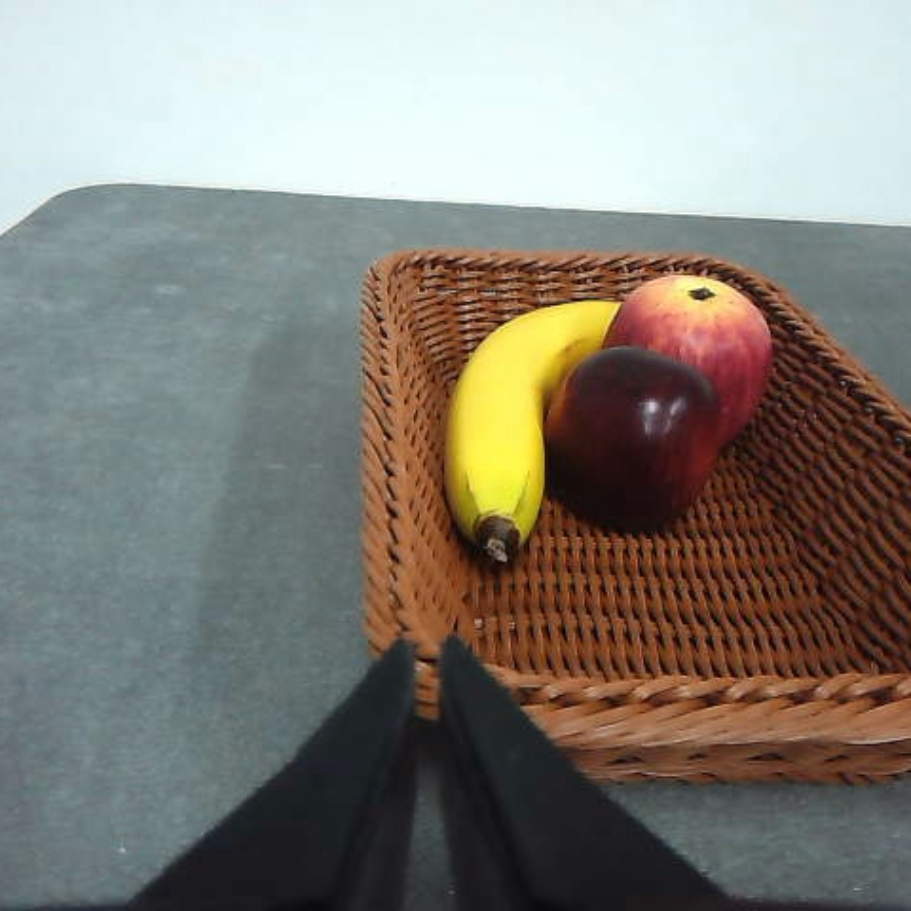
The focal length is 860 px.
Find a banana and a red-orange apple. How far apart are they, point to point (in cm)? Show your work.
Banana: at (520, 361), depth ≈ 35.3 cm
Red-orange apple: at (689, 317), depth ≈ 34.0 cm
Offset in the image plane ≈ 6.7 cm
Depth offset = 35.3 - 34.0 = 1.3 cm
Straight-line distance = √(offset in the image plane² + depth offset²) = √(6.7² + 1.3²) = 6.8 cm
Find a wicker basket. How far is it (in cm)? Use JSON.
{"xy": [817, 627], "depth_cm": 28.9}
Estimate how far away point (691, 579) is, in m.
0.31
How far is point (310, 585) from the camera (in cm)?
30.8
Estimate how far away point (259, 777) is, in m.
0.24
